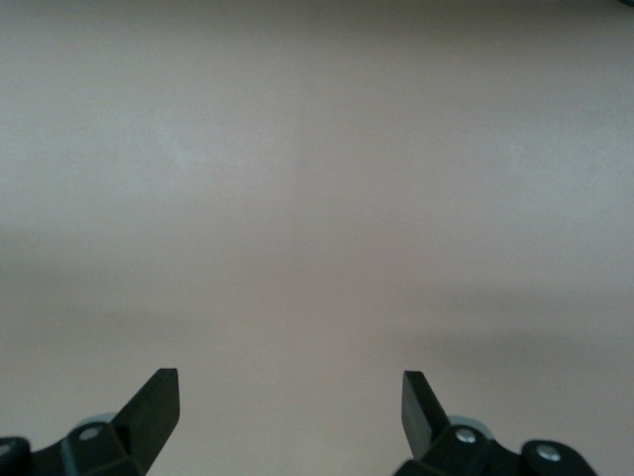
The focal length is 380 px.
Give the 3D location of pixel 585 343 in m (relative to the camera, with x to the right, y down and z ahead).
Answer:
(0.375, 0.146, 0.534)

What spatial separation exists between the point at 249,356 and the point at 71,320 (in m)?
0.278

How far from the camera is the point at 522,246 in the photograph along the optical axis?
527mm

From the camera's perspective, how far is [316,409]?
0.569 metres

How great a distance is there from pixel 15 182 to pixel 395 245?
1.856 ft

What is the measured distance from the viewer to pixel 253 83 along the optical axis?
0.527m

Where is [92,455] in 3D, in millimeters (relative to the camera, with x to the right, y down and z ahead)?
(-58, 55, 97)

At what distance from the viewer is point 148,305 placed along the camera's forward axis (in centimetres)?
56.9

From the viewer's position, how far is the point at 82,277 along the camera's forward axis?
1.873 feet

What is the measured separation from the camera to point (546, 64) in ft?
1.646

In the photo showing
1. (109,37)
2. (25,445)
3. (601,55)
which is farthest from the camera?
(109,37)

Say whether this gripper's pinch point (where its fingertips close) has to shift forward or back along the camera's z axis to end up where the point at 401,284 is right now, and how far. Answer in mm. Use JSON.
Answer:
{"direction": "forward", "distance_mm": 378}

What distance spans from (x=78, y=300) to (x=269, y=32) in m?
0.482

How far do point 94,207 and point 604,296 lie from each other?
0.737 metres

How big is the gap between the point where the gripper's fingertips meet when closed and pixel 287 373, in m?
0.427

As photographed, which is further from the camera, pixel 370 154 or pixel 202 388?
pixel 202 388

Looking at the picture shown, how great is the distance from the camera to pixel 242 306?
0.560 metres

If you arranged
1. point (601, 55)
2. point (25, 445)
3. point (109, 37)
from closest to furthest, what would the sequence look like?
point (25, 445)
point (601, 55)
point (109, 37)

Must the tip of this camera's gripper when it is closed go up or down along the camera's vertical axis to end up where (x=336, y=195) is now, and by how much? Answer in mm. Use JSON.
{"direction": "up", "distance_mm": 121}

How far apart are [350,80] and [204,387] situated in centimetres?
49.2

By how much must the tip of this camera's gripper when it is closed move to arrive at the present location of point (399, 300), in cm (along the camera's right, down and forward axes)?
(12.5, 2.7, 38.1)

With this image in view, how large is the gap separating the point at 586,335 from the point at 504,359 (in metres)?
0.117

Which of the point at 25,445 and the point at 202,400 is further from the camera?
the point at 202,400

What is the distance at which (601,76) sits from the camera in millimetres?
499

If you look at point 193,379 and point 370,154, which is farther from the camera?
point 193,379

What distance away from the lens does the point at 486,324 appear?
540 millimetres

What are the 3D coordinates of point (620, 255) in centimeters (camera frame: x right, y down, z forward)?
(41.2, 2.2, 52.0)
